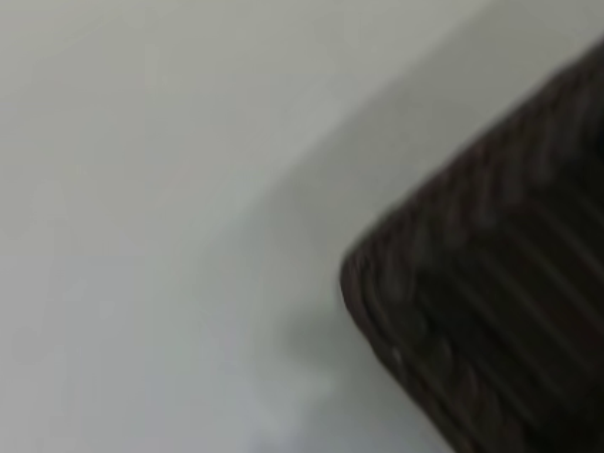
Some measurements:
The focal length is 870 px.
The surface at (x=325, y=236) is 0.0 inches above the table.
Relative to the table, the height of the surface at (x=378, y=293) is 3.3 inches.
